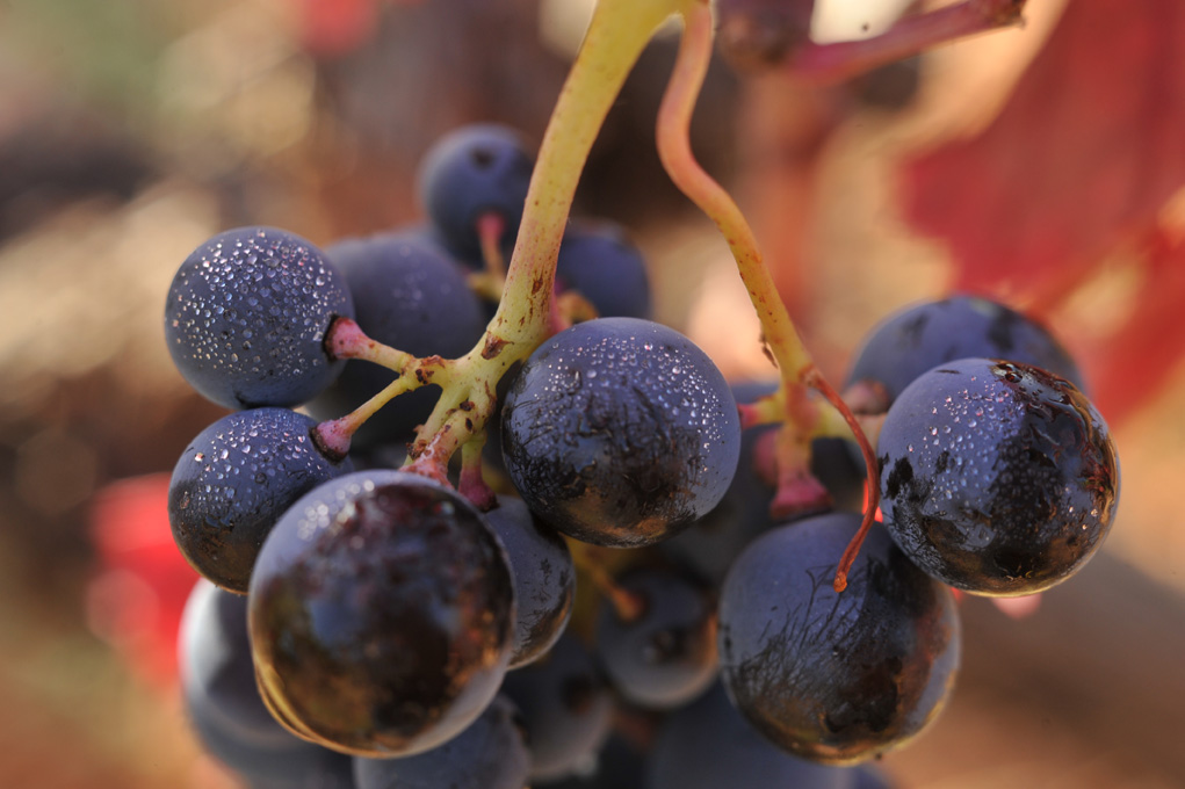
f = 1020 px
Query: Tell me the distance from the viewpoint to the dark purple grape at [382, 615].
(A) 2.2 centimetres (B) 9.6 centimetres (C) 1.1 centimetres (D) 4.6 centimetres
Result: (D) 4.6 centimetres
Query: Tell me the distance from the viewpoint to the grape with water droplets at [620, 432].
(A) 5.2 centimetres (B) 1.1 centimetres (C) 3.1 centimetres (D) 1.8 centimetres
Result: (A) 5.2 centimetres
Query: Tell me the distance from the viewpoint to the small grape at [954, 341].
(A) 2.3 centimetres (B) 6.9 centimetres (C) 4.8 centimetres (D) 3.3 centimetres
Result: (B) 6.9 centimetres
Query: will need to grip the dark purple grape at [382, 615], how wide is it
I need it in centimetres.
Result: 1.3 centimetres
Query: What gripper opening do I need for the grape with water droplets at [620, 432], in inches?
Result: 0.5 inches
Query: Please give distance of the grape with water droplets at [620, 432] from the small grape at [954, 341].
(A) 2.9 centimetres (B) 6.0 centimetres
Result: (A) 2.9 centimetres
